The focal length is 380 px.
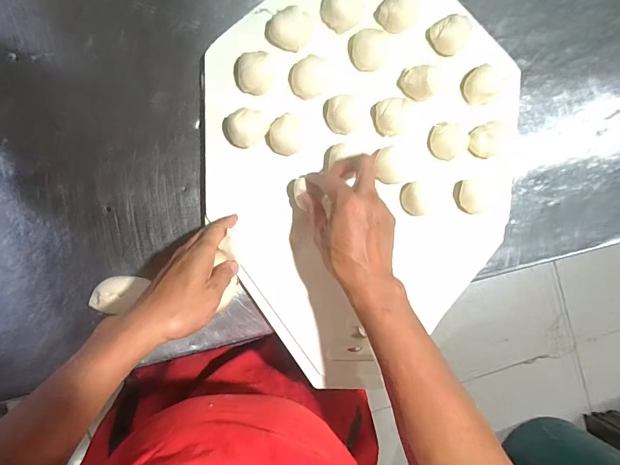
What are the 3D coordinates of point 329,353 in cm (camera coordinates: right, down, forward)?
(2.6, 16.6, 50.5)

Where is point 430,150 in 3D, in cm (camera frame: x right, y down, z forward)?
(15.3, -10.3, 51.2)

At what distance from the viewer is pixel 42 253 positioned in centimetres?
48.1

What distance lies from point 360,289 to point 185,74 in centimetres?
35.6

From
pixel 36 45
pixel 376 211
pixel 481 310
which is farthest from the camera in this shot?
pixel 481 310

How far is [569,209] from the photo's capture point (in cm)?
56.5

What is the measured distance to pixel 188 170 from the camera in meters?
0.498

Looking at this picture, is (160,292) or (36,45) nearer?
(160,292)

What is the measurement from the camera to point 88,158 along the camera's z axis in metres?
0.481

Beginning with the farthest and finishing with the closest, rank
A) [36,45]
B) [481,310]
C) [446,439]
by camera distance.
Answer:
[481,310] > [36,45] > [446,439]

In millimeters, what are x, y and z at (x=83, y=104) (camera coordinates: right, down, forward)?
(-292, -163, 479)

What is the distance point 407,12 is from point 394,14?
16mm

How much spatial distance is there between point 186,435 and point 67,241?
0.324 meters

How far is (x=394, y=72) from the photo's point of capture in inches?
20.04

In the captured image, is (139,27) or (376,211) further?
(139,27)

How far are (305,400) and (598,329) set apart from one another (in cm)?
164.1

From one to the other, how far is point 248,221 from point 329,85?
0.644 feet

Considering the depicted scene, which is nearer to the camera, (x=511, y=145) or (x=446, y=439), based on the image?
(x=446, y=439)

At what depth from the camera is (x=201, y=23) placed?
1.627 feet

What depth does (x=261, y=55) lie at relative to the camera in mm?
458

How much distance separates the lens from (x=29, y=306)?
47.2 cm

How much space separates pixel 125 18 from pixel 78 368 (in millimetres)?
430

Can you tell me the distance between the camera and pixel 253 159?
0.489 m
